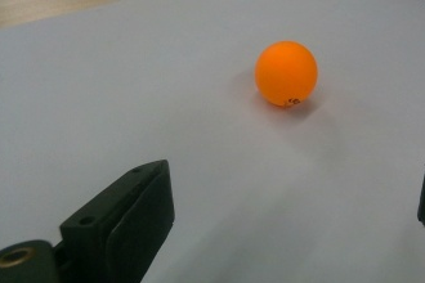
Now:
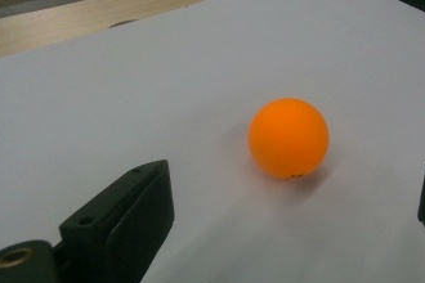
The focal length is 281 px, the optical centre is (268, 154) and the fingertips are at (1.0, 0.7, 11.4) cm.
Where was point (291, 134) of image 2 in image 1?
[289, 65]
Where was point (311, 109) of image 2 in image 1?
[304, 49]
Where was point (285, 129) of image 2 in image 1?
[284, 61]
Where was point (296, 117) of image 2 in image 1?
[293, 53]
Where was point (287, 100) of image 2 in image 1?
[285, 42]
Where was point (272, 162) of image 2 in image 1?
[274, 89]
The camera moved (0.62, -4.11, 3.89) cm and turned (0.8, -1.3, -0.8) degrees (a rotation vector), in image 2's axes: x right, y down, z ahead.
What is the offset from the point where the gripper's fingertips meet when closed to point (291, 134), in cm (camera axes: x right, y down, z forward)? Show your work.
Same point in image 1: (289, 65)
Lens distortion: small
With the camera's turn undone = (289, 65) rotated by (-0.8, 1.3, 0.8) degrees = (297, 69)
Disparity in y = 69 - 134 = -65 px
Pixels from centre = 69 - 154 = -85 px
Depth = (focal length * move down - pixels from centre * move ahead) / disparity = (281 * (-4.11) - (-85) * 3.89) / (-65) = (-1154.91 - (-330.65)) / (-65) = -824.26 / (-65) = 12.7 cm
Right of the camera = (x - centre x) * depth / focal length = (291 - 268) * 12.7 / 281 = 1.0 cm
Down from the camera = (y - centre y) * depth / focal length = (134 - 154) * 12.7 / 281 = -0.9 cm
Offset = (right, down, depth) - fingertips = (1.0, -0.9, 12.7) - (1.0, 0.7, 11.4) = (0.0, -1.6, 1.3) cm
Between the fingers? no
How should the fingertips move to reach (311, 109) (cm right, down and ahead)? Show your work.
Same point in image 1: (304, 49)
Lens distortion: small
With the camera's turn undone = (304, 49) rotated by (-0.8, 1.3, 0.8) degrees = (312, 54)
Disparity in y = 54 - 109 = -55 px
Pixels from centre = 54 - 154 = -100 px
Depth = (focal length * move down - pixels from centre * move ahead) / disparity = (281 * (-4.11) - (-100) * 3.89) / (-55) = (-1154.91 - (-389)) / (-55) = -765.91 / (-55) = 13.9 cm
Right of the camera = (x - centre x) * depth / focal length = (311 - 268) * 13.9 / 281 = 2.1 cm
Down from the camera = (y - centre y) * depth / focal length = (109 - 154) * 13.9 / 281 = -2.2 cm
Offset = (right, down, depth) - fingertips = (2.1, -2.2, 13.9) - (1.0, 0.7, 11.4) = (1.1, -2.9, 2.5) cm
Between the fingers? no
